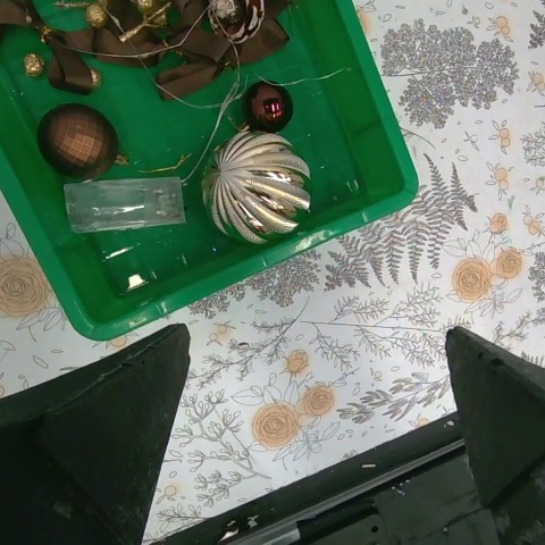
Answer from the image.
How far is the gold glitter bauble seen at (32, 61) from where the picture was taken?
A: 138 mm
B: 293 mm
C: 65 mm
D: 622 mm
B

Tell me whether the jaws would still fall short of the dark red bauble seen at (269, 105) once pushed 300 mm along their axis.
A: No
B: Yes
A

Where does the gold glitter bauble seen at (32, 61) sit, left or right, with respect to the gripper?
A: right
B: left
B

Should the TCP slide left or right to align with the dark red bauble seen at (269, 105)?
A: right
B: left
B

